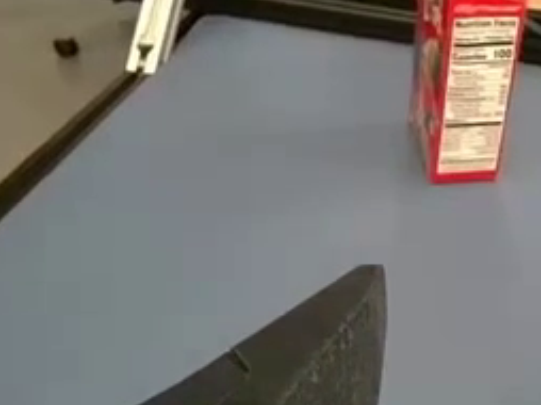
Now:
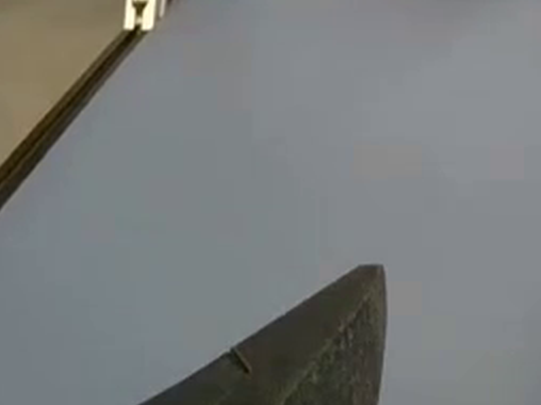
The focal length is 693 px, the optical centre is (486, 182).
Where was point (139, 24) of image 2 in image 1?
[142, 67]
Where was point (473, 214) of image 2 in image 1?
[451, 297]
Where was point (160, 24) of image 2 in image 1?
[163, 69]
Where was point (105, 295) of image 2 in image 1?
[74, 342]
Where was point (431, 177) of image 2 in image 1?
[413, 255]
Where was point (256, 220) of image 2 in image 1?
[236, 280]
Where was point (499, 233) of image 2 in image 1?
[475, 319]
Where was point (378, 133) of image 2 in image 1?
[365, 204]
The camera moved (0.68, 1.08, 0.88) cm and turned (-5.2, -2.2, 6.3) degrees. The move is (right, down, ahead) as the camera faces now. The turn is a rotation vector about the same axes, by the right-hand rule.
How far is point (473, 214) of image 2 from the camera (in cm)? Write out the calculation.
Match in image 1: (451, 297)
Lens distortion: small
With the camera's turn undone = (451, 297) rotated by (5.2, 2.2, -6.3) degrees = (487, 235)
Disparity in y = 235 − 214 = 21 px
Pixels from centre = 235 − 182 = 53 px
Depth = (focal length × move down − pixels from centre × move ahead) ÷ disparity = (693 × 1.08 − 53 × 0.88) ÷ 21 = (748.44 − 46.64) ÷ 21 = 701.8 ÷ 21 = 33.4 cm
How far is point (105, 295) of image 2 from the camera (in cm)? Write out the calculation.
Match in image 1: (74, 342)
Lens distortion: small
With the camera's turn undone = (74, 342) rotated by (5.2, 2.2, -6.3) degrees = (132, 315)
Disparity in x = 132 − 105 = 27 px
Pixels from centre = 132 − 486 = -354 px
Depth = (focal length × move right − pixels from centre × move ahead) ÷ disparity = (693 × 0.68 − (-354) × 0.88) ÷ 27 = (471.24 − (-311.52)) ÷ 27 = 782.76 ÷ 27 = 29.0 cm
